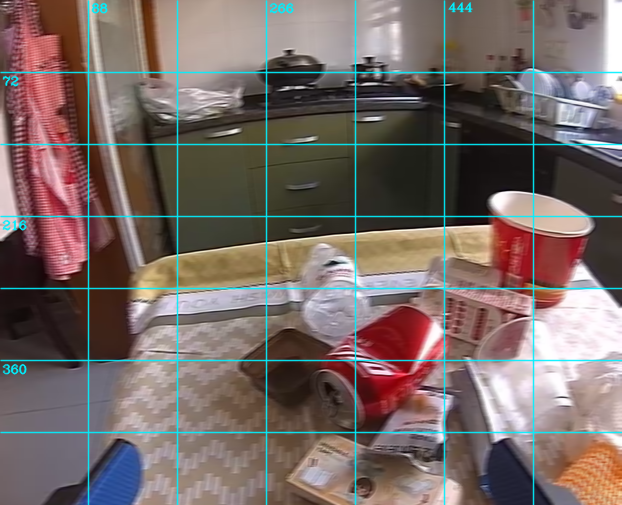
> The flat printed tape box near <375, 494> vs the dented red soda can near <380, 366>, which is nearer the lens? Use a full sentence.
Looking at the flat printed tape box near <375, 494> and the dented red soda can near <380, 366>, the camera sits closer to the flat printed tape box.
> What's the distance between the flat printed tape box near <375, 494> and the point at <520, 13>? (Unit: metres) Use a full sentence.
The distance separating the flat printed tape box near <375, 494> and the point at <520, 13> is roughly 2.27 m.
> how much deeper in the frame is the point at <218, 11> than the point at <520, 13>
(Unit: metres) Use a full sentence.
The front-to-back separation from the point at <520, 13> back to the point at <218, 11> is 0.26 m.
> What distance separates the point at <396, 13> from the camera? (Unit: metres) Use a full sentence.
The camera sees the point at <396, 13> at a depth of 2.09 m.
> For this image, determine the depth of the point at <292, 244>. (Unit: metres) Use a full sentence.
The camera is separated from the point at <292, 244> by 0.57 m.
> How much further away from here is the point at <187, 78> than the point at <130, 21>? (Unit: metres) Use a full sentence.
The depth of the point at <187, 78> exceeds that of the point at <130, 21> by 0.55 m.
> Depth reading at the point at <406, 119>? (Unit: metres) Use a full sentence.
The distance from the camera to the point at <406, 119> comes out to 1.87 m.
